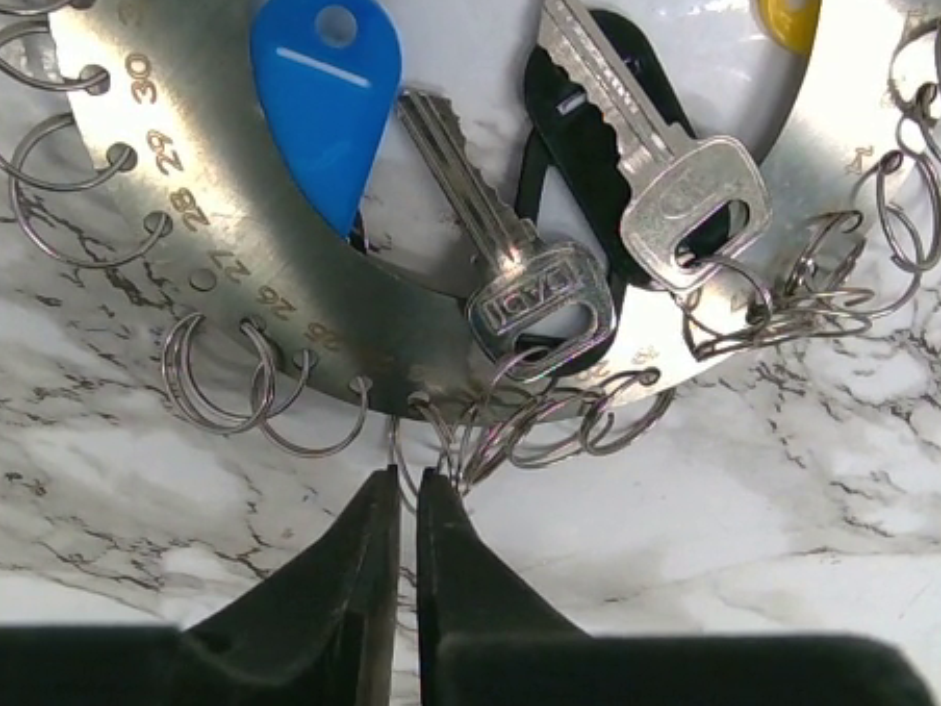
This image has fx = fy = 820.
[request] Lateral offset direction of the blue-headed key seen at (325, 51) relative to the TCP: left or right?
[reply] Left.
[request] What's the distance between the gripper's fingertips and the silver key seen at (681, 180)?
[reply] 2.8 in.
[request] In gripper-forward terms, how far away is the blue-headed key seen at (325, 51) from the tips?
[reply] 1.3 in.
